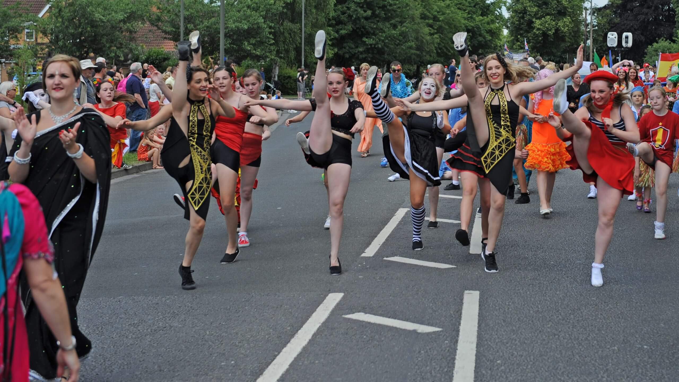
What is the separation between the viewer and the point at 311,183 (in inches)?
536

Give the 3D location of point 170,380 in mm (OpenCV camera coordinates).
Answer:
(-950, 1060, 4617)

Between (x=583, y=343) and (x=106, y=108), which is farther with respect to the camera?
(x=106, y=108)

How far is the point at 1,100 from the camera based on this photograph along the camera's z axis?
9.77 metres

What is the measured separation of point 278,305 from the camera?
6.17 metres

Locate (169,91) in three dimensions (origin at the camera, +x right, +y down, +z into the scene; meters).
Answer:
(-1.49, -0.87, 7.20)

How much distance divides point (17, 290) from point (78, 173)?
1.59m

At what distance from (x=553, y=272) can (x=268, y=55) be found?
139 ft

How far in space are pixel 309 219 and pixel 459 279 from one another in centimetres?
344

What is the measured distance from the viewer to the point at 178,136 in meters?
6.77

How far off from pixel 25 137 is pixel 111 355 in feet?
5.76

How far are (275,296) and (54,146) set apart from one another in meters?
2.59

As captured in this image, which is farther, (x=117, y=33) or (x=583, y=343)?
(x=117, y=33)

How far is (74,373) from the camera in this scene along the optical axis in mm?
3047

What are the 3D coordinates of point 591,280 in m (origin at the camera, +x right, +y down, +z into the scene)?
(2.09, 0.74, 6.82)

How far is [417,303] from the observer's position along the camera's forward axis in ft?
20.2

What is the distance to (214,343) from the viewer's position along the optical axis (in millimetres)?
5262

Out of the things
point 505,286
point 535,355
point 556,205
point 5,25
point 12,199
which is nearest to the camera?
point 12,199

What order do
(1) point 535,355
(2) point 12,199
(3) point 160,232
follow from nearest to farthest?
(2) point 12,199 < (1) point 535,355 < (3) point 160,232

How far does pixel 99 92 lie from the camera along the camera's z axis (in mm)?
11031

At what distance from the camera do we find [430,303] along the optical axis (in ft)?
20.3

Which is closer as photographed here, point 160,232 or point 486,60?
point 486,60

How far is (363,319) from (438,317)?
53cm
